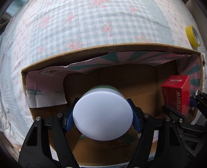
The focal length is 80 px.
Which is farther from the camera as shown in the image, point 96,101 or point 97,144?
point 97,144

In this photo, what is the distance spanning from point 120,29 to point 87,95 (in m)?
0.15

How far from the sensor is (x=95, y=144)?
0.409ft

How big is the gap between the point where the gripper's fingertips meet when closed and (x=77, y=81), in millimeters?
63

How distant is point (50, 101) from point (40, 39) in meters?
0.17

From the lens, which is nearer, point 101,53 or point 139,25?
point 101,53

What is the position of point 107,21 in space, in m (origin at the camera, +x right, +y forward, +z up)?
(0.009, 0.143, 0.129)

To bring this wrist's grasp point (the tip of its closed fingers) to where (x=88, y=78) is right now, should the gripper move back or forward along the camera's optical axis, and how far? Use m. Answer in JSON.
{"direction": "forward", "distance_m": 0.021}

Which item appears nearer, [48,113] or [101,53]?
[101,53]

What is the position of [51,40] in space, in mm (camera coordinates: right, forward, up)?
(-125, 146, 93)

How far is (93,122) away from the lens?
7.7cm

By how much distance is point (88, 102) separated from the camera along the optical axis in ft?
0.25

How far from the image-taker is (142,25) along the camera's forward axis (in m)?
0.14

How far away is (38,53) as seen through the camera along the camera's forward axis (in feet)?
0.49

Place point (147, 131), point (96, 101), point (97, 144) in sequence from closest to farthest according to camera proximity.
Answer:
1. point (147, 131)
2. point (96, 101)
3. point (97, 144)

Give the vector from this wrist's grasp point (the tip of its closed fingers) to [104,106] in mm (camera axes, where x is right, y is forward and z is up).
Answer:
(1, -54, 8)

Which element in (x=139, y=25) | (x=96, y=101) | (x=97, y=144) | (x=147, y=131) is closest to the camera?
(x=147, y=131)

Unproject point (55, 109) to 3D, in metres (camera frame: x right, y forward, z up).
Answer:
(-0.080, 0.109, -0.051)

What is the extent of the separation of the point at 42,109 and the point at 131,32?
0.22 m

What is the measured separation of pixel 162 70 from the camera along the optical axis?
15.3 centimetres

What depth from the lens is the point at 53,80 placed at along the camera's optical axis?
114mm

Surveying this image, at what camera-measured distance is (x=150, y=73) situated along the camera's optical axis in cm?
15.4

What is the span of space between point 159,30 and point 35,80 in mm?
280

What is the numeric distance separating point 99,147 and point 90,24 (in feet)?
0.84

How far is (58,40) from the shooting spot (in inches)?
5.78

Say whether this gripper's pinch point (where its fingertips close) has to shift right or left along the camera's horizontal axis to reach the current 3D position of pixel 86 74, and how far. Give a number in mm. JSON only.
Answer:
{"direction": "left", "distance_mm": 32}

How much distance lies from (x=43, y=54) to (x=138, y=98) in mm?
248
